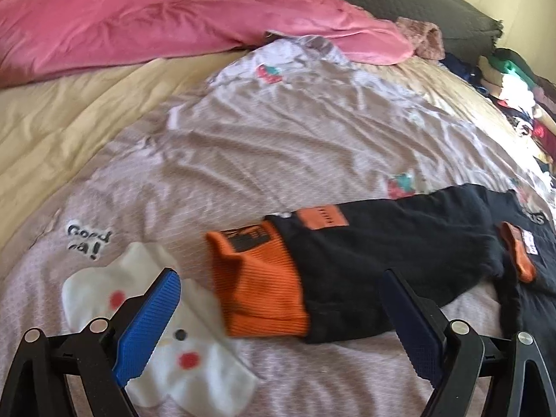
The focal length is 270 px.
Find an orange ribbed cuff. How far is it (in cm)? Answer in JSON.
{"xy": [257, 287], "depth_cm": 15.3}
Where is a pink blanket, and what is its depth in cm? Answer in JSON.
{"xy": [128, 15], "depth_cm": 42.5}
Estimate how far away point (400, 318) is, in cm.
8.5
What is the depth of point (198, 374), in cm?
12.5
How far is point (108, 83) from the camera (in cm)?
34.5
